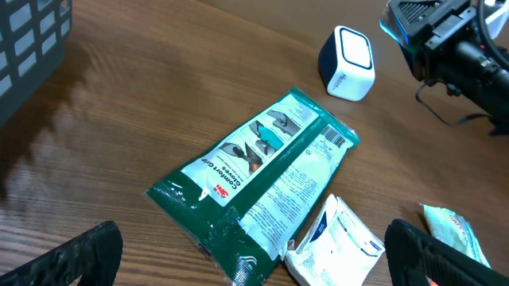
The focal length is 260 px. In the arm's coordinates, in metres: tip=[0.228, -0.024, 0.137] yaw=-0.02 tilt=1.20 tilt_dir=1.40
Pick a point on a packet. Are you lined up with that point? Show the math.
Packet: at (239, 195)
Where the gripper would land if lowered straight down: below the image
Offset right in the image ≈ 0.040 m
Offset up in the image ≈ 0.100 m
Image right, in the arm's axes = (cos(yaw), sin(yaw)) = (cos(-0.02), sin(-0.02)) = (1.000, -0.020)
Image up, in the arm's axes = (-sin(yaw), cos(yaw)) = (0.020, 1.000)
Move = offset right × image right + offset up × image up = 0.040 × (1.000, -0.020) + 0.100 × (0.020, 1.000) = (0.042, 0.099) m
Target = tip + move = (0.228, -0.024) + (0.042, 0.099) = (0.270, 0.075) m
Length of the move = √(0.042² + 0.099²) = 0.108 m
Lined up (within 0.02 m)? 0.108 ≥ 0.02, so no
